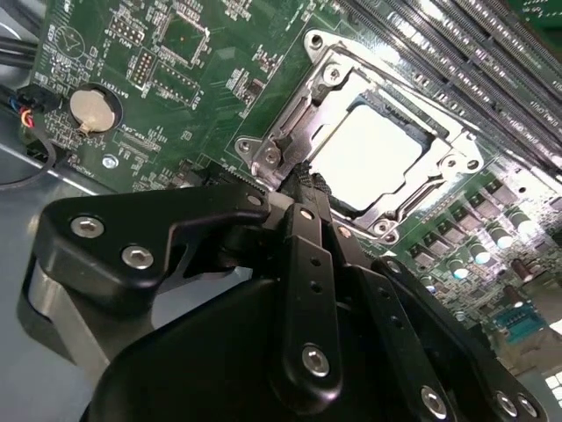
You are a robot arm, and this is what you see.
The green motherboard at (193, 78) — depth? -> 150 millimetres
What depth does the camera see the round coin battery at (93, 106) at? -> 154 millimetres
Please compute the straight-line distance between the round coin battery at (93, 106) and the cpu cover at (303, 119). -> 93 millimetres
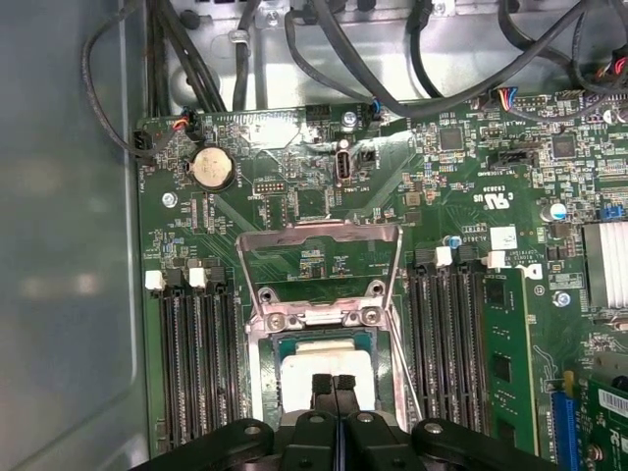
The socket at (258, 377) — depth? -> 191 millimetres
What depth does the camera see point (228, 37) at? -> 220 millimetres
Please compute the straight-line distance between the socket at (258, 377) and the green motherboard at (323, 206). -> 91 millimetres
